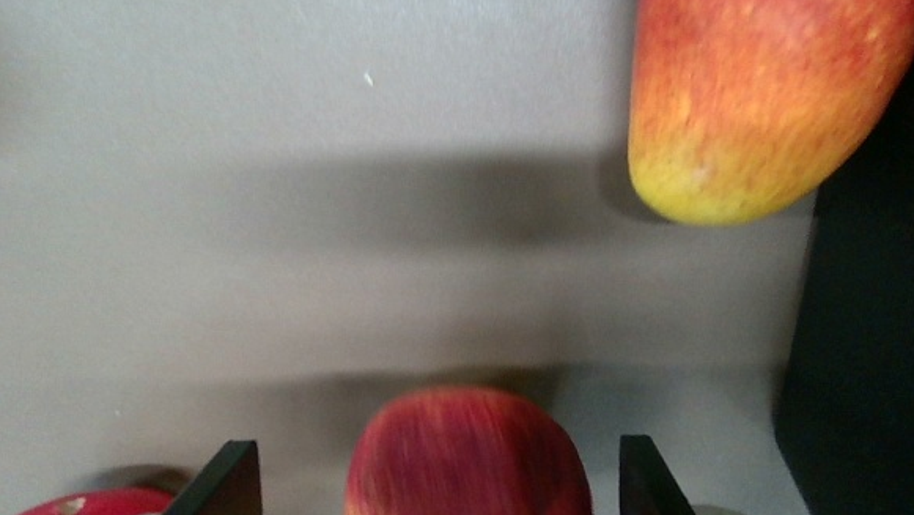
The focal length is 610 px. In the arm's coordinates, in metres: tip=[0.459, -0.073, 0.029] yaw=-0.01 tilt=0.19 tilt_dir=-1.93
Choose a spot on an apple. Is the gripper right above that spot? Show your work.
Apple: at (469, 498)
Going straight down, the gripper lands at: (443, 451)
Gap right in the image ≈ 0.009 m
Gap up in the image ≈ 0.007 m (measured in the arm's xy plane; from this camera angle, the point appears below the landing spot)
Image right, in the arm's axes = (cos(yaw), sin(yaw)) = (cos(-0.01), sin(-0.01)) = (1.000, -0.010)
Image up, in the arm's axes = (-sin(yaw), cos(yaw)) = (0.010, 1.000)
Move = gap right · image right + gap up · image up = 0.009 · (1.000, -0.010) + 0.007 · (0.010, 1.000) = (0.009, 0.007) m
Target = tip + move = (0.459, -0.073) + (0.009, 0.007) = (0.468, -0.066) m
Length of the move = √(0.009² + 0.007²) = 0.011 m
Lined up (within 0.02 m)? 0.011 < 0.02, so yes
